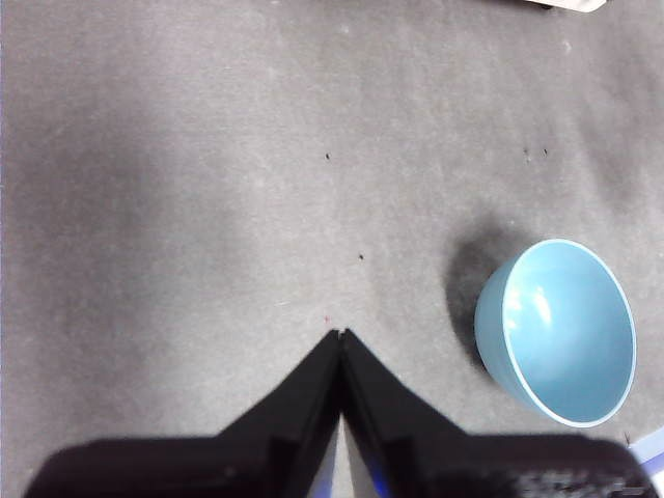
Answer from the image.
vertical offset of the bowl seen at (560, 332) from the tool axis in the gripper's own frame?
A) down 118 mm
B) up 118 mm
A
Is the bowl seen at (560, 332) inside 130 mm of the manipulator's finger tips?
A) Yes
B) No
B
